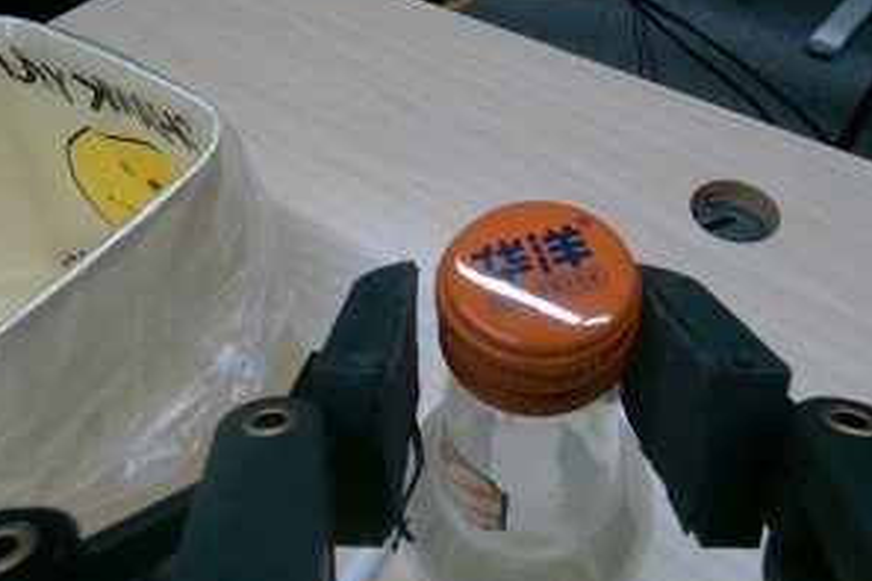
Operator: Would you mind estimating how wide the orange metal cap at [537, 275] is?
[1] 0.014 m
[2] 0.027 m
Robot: 2
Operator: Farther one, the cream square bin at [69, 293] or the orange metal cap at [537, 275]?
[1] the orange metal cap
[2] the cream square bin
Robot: 2
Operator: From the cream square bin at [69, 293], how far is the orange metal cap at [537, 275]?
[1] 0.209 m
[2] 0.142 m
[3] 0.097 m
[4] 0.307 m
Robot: 2
